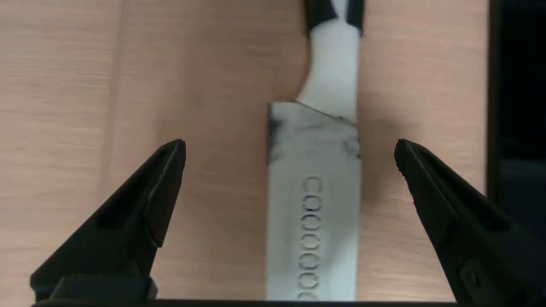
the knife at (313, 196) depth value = 13.2 centimetres
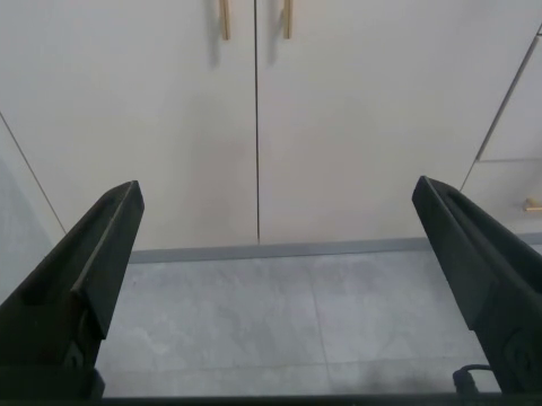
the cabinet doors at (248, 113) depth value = 57.4 centimetres
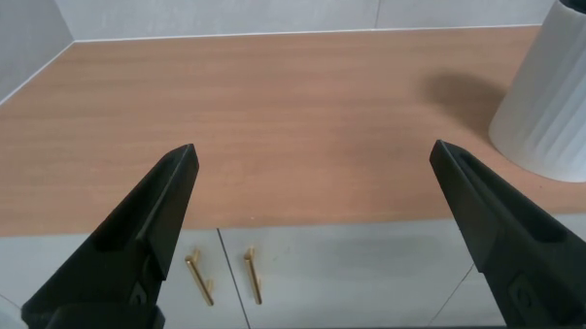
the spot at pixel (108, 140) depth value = 47.7 centimetres
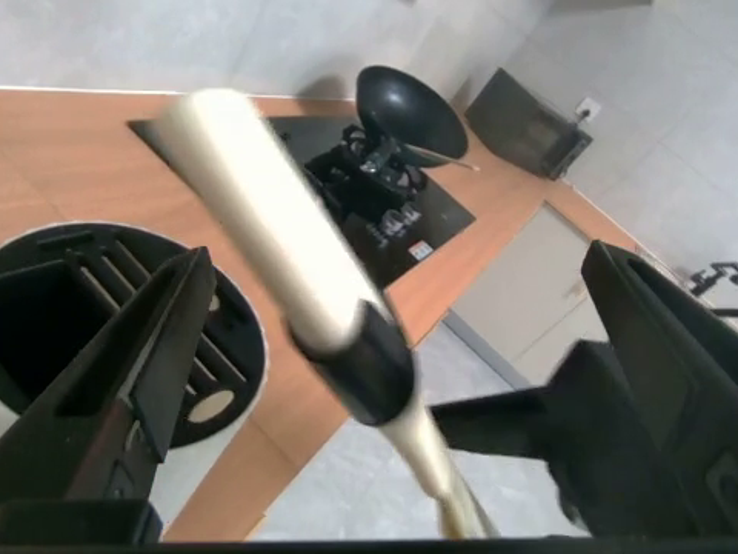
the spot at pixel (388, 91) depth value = 107.0 centimetres
